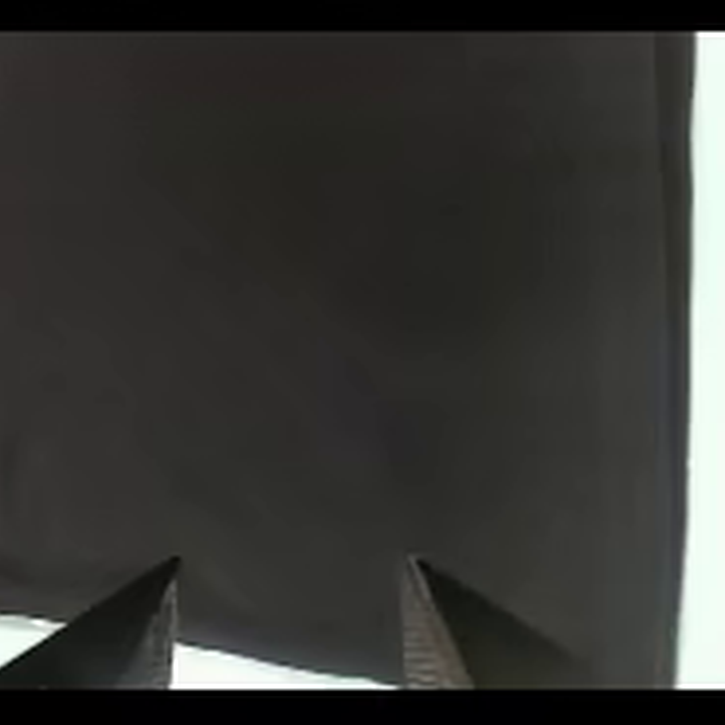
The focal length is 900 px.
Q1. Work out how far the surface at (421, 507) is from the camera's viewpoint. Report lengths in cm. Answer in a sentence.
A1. The depth is 28.2 cm.

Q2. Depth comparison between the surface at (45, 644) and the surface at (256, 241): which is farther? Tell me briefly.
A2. the surface at (256, 241)

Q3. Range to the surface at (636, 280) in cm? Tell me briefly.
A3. Looks like 24.1 cm.

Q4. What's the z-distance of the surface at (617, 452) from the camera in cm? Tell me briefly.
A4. 25.0 cm from the camera.

